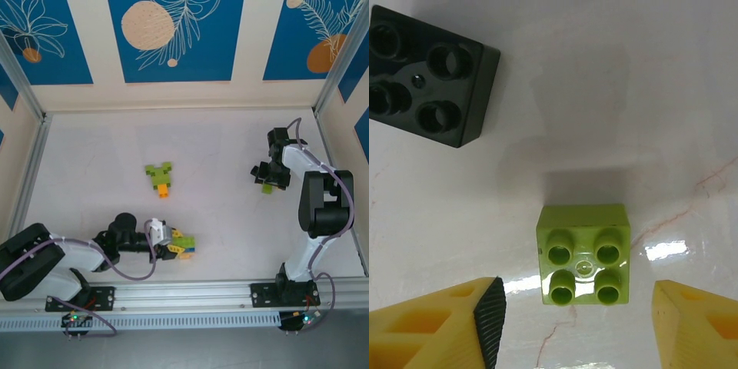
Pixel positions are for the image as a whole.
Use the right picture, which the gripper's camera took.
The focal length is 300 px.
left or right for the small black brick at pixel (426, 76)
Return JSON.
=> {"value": "left"}
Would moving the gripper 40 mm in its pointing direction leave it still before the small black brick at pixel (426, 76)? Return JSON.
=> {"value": false}
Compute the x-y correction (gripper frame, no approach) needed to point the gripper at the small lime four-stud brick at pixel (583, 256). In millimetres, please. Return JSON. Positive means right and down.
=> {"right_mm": 2, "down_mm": -4}
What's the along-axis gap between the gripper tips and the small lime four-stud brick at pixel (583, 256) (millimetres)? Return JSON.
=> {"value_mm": 12}
